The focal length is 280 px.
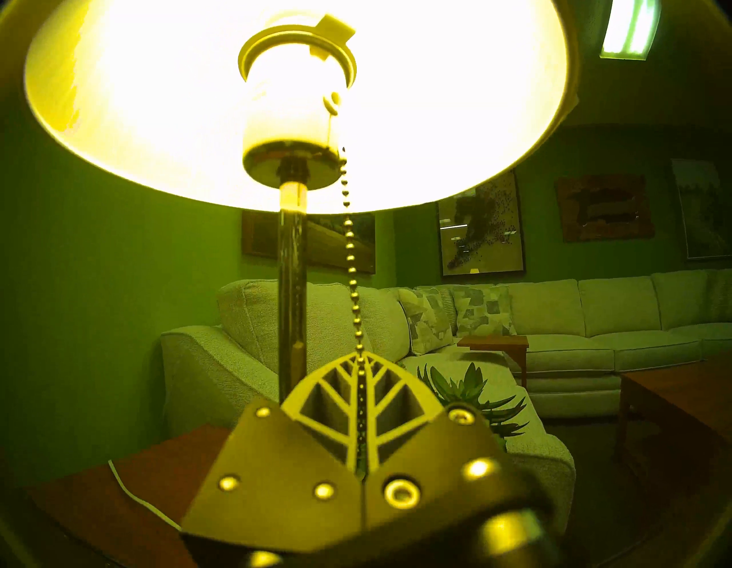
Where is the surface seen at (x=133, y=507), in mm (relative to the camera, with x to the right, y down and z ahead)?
(-300, 297, 271)

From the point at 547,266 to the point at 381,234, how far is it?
1.583 metres

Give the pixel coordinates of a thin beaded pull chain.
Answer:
(350, 258)

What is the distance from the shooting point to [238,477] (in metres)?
0.055

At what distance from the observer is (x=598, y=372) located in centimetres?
150.6

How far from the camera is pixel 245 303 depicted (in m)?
0.732

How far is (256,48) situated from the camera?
0.102 m

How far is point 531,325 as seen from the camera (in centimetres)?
211.5

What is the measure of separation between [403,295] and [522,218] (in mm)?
1598

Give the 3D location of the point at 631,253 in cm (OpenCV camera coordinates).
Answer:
(245.2, -25.7, 211.4)

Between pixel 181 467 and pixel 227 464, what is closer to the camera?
pixel 227 464

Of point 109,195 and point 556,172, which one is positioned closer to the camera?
point 109,195

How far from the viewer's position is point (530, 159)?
2503 millimetres

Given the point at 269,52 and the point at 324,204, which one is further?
the point at 324,204

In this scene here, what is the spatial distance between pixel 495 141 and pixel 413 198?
0.072 metres

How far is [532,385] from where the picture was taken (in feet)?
5.447

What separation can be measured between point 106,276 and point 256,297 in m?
0.389

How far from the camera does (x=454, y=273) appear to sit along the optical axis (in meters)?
2.752
